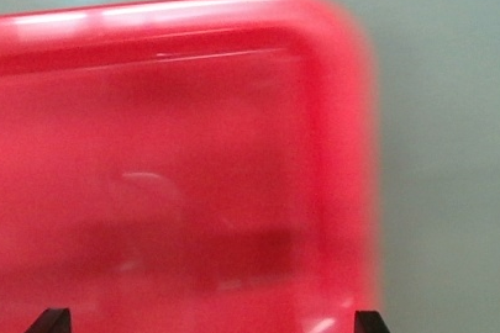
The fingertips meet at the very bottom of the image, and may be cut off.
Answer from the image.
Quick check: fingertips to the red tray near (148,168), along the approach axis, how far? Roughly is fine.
Still 6cm.

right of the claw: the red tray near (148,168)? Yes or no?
No.

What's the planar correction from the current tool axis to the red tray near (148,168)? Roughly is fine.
It's 3cm left and 4cm up in the gripper's frame.

